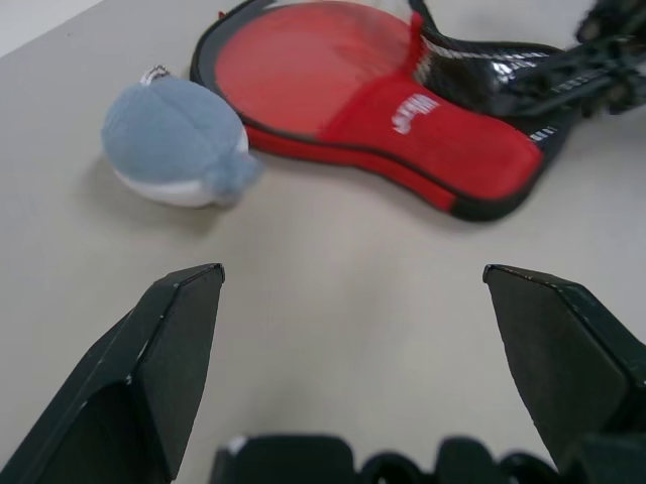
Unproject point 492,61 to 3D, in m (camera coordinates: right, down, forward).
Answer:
(0.106, -0.114, 0.247)

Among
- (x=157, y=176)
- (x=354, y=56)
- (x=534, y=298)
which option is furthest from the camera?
(x=354, y=56)

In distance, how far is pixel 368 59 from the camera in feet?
0.966

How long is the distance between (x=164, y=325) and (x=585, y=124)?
0.295 metres

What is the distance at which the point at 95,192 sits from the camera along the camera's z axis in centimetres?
24.0

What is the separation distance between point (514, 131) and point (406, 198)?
77 mm

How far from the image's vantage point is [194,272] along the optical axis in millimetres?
89

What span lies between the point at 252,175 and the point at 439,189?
0.102m

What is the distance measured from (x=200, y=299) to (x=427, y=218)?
16.3cm

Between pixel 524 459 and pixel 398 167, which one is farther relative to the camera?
pixel 398 167

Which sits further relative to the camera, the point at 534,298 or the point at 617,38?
the point at 617,38

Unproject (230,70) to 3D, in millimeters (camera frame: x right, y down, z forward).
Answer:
(-68, -128, 293)

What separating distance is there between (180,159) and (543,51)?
0.232 m

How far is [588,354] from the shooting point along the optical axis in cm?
6.5

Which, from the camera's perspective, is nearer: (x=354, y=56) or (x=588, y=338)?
(x=588, y=338)

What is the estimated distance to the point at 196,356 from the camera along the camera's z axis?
0.081 m

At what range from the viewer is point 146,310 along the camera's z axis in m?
0.069

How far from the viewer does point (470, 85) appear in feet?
0.830

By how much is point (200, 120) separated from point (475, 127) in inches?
6.24

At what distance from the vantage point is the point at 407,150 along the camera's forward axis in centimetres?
23.3

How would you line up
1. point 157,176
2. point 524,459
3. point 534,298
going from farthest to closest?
point 157,176, point 534,298, point 524,459

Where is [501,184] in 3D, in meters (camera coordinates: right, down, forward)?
(0.097, -0.033, 0.217)

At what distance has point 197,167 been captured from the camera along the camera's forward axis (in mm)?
203
